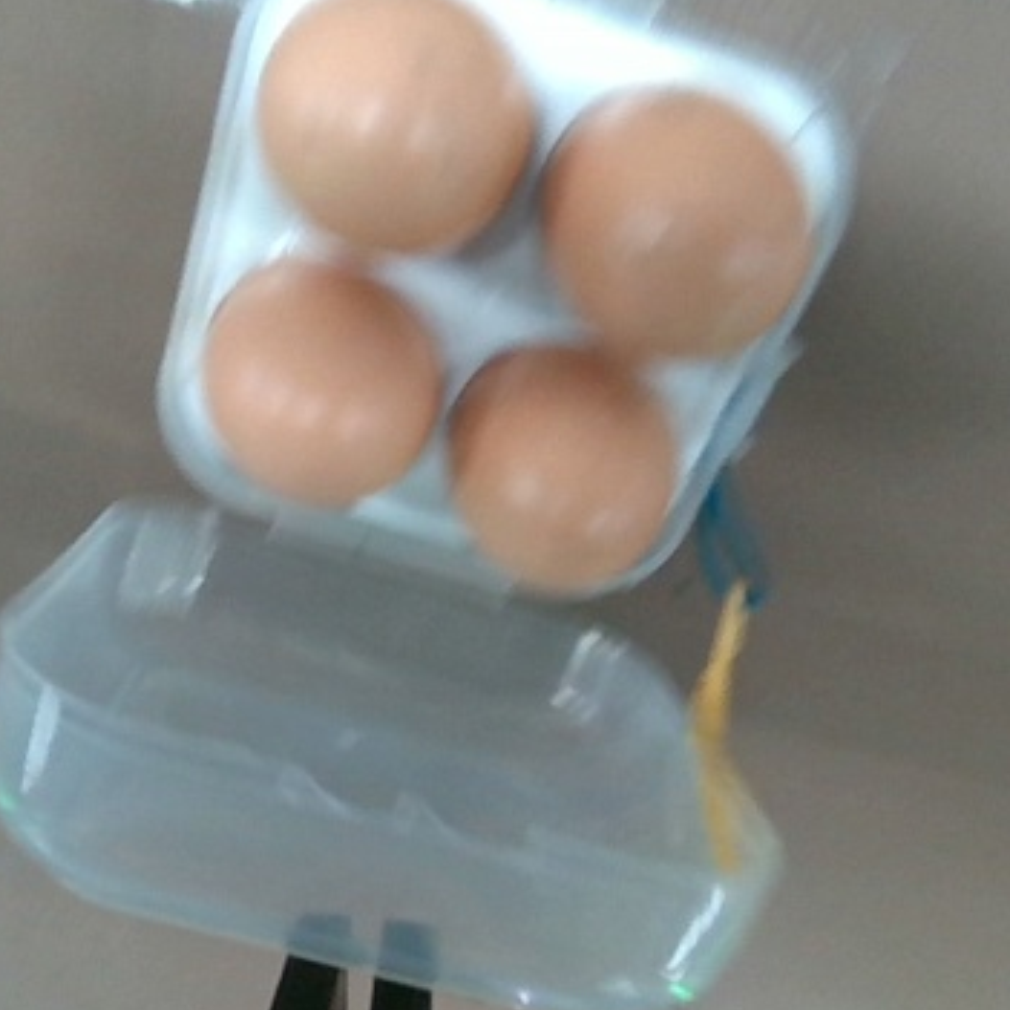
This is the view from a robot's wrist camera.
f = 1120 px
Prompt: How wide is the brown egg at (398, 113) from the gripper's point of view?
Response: Around 4.1 centimeters

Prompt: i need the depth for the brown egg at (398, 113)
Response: Around 16.6 centimeters

